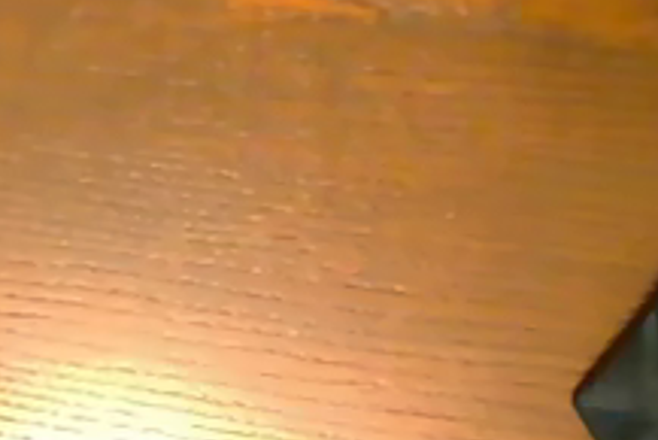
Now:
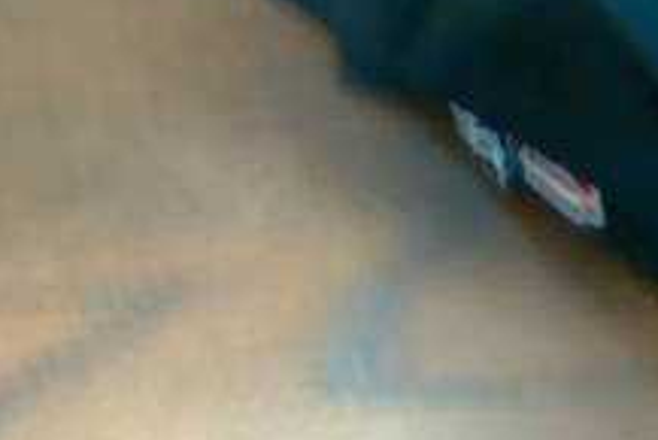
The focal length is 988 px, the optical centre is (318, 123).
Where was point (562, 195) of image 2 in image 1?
out of view
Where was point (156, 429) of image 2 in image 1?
out of view
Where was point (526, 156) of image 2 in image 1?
out of view
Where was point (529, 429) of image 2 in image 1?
out of view
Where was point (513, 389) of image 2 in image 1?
out of view
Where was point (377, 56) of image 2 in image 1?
out of view
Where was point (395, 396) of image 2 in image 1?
out of view
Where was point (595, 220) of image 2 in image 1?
out of view
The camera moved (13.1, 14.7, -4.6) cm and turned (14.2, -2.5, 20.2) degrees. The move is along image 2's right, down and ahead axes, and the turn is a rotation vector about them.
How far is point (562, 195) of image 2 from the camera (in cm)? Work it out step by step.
Match in image 1: out of view, so can't triangulate
Depth by eye ≈ 24.1 cm
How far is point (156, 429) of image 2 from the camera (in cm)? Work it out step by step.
Match in image 1: out of view, so can't triangulate
Depth by eye ≈ 26.6 cm
